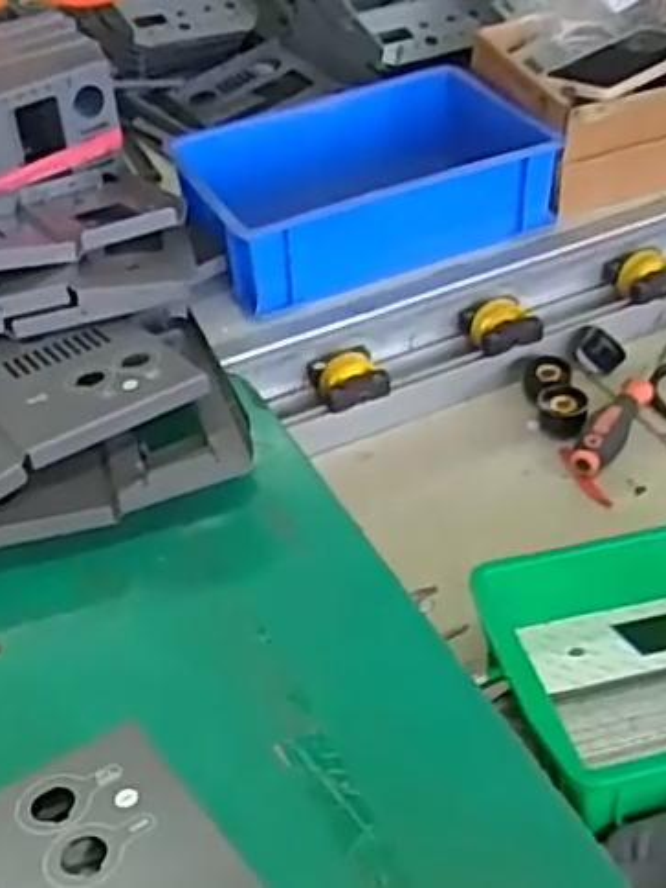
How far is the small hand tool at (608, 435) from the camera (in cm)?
86.0
